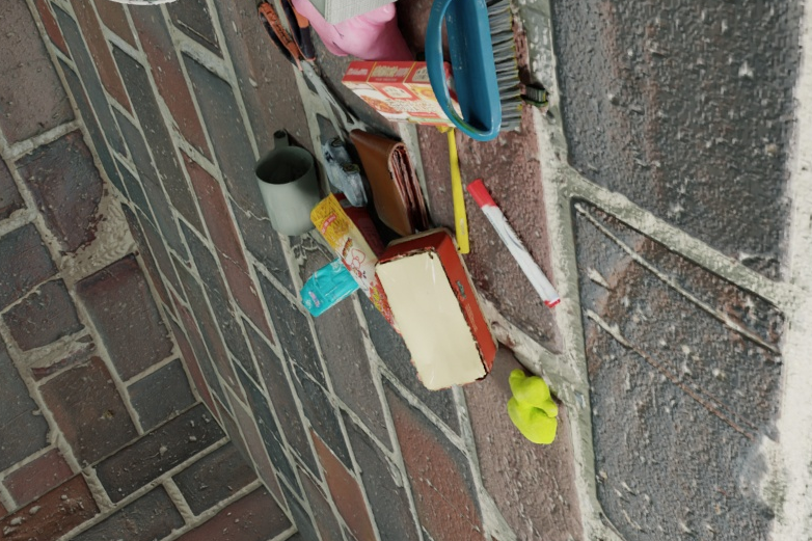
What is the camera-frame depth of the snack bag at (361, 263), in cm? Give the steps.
Opposite edges: (312, 210), (401, 333)
Actual size parallel to the image plane ≈ 19.3 cm
Apparent size = √((401 - 312)² + (333 - 210)²) = 152 px
Focal length ≈ 950 px
Distance from the camera = focal length · actual size / apparent size = 950 · 19.3 / 152 = 120.6 cm
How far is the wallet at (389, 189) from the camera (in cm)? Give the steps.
Opposite edges: (370, 131), (407, 235)
Actual size parallel to the image plane ≈ 12.9 cm
Apparent size = √((407 - 370)² + (235 - 131)²) = 110 px
Distance from the camera = focal length · actual size / apparent size = 950 · 12.9 / 110 = 111.4 cm
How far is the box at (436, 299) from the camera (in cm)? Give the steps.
Opposite edges: (405, 237), (464, 385)
Actual size parallel to the image plane ≈ 17.7 cm
Apparent size = √((464 - 405)² + (385 - 237)²) = 159 px
Distance from the camera = focal length · actual size / apparent size = 950 · 17.7 / 159 = 105.8 cm
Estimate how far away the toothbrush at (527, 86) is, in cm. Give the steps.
Opposite edges: (421, 53), (547, 105)
Actual size parallel to the image plane ≈ 12.3 cm
Apparent size = √((547 - 421)² + (105 - 53)²) = 136 px
Distance from the camera = focal length · actual size / apparent size = 950 · 12.3 / 136 = 85.9 cm
